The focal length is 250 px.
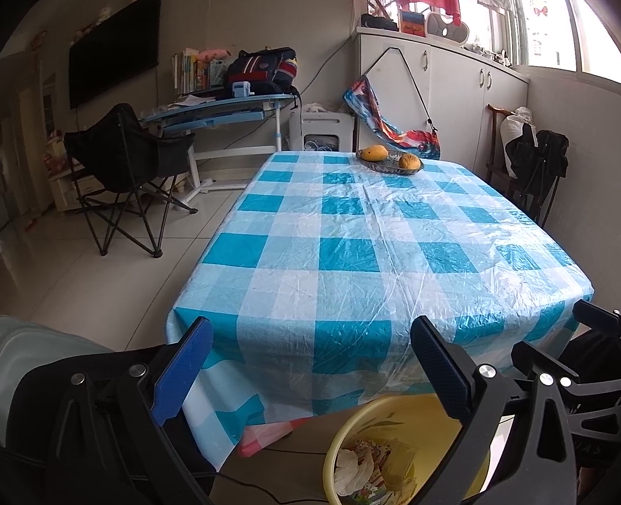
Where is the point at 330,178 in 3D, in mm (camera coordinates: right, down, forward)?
(34, -129, 415)

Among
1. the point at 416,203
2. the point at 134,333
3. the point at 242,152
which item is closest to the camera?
the point at 416,203

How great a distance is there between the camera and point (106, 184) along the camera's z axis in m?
0.781

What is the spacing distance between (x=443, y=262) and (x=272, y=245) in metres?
0.175

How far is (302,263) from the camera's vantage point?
0.727ft

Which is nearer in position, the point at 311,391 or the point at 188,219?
the point at 311,391

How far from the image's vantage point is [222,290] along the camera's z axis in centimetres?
19.1

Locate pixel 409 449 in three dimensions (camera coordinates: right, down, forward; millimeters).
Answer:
(184, 367, 321)

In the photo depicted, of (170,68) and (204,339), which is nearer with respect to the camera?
(204,339)

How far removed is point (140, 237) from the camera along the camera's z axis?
106.6cm

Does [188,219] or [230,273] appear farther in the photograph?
[188,219]

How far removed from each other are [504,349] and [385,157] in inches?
17.57

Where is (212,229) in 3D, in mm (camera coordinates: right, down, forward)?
(-474, -113, 1133)

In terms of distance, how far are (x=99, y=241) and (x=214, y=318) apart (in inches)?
55.21

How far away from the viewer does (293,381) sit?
0.191 metres

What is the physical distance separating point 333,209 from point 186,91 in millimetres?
1464

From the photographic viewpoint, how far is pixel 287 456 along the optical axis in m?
0.378

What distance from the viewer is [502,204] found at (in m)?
0.346

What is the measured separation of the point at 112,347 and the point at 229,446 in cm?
68.8

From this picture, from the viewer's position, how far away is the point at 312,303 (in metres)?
0.182

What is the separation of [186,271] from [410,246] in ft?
2.858

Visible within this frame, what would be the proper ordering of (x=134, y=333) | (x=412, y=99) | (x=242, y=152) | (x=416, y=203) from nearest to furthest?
(x=416, y=203), (x=134, y=333), (x=412, y=99), (x=242, y=152)

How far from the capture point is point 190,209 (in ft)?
4.139
